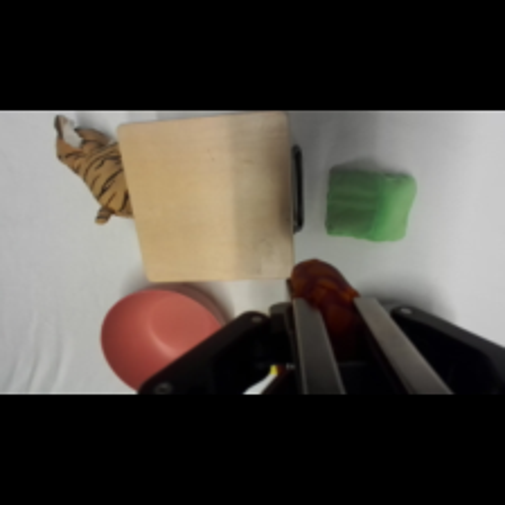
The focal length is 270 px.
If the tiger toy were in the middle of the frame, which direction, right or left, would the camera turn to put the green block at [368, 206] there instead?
right
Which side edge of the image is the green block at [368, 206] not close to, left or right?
left
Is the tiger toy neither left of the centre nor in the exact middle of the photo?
no
